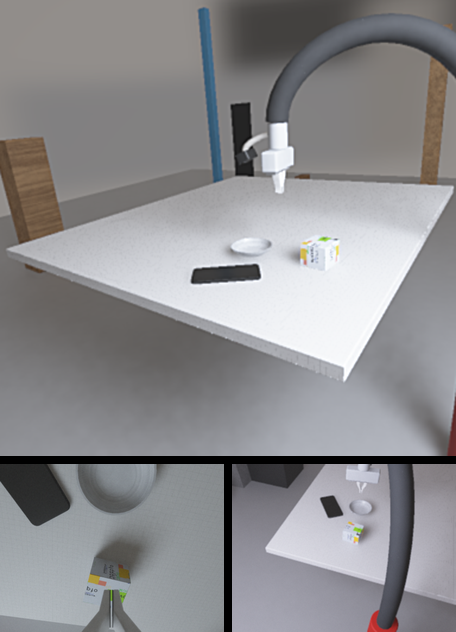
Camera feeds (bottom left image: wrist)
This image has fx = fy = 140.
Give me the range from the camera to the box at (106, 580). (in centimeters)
23.1
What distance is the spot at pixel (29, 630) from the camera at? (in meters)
1.356
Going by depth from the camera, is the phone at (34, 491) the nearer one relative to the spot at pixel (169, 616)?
Yes
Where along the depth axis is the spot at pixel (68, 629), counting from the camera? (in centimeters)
134.3
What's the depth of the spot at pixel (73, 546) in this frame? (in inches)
10.6
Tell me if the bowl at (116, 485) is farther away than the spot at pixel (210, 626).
No
